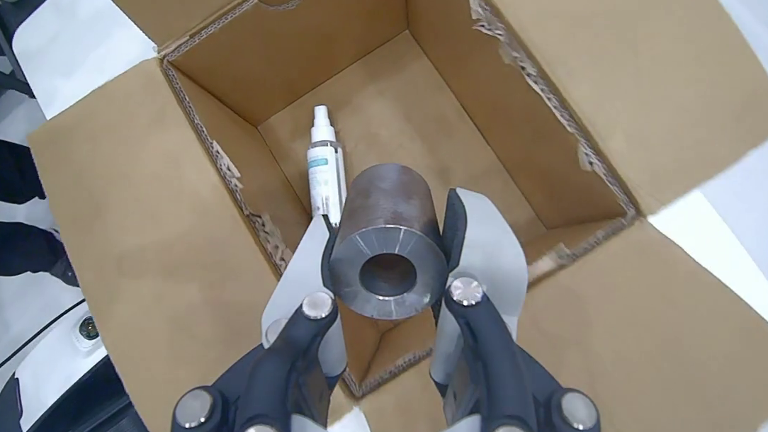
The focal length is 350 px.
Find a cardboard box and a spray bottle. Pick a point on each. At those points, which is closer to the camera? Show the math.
Cardboard box: at (504, 32), depth ≈ 24.7 cm
Spray bottle: at (324, 154), depth ≈ 36.2 cm
Compare the depths: 24.7 < 36.2
Closer: cardboard box
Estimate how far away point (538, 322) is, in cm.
21.2
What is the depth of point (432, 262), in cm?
10.6
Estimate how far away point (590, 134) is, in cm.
23.0
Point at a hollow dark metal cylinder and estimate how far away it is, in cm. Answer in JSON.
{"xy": [369, 279], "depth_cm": 11.1}
